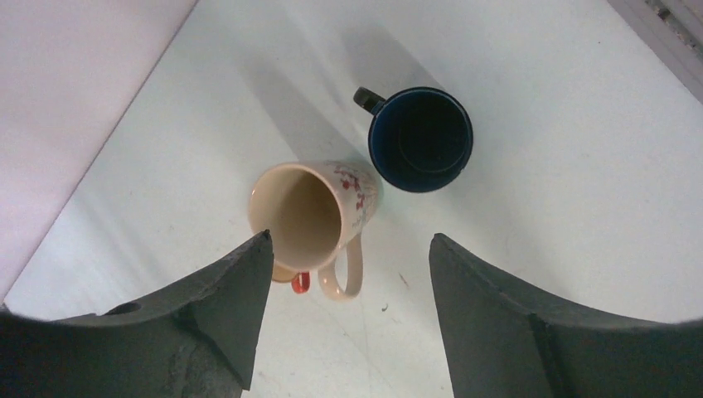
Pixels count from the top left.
<question>How far forward until the jaws are level with the tan cup at (313, 203)? Roughly is fine.</question>
<answer>15 centimeters</answer>
<question>Estimate the straight-line distance from the gripper tips to the dark blue cup at (420, 133). Roughly is fine.</question>
<answer>26 centimeters</answer>
<question>Along the approach vector, what's the offset from the TCP to the handle at (367, 99)? Roughly is fine.</question>
<answer>19 centimeters</answer>
<question>Is the tan cup at (313, 203) sitting left or right of the fingertips?</question>
<answer>left</answer>
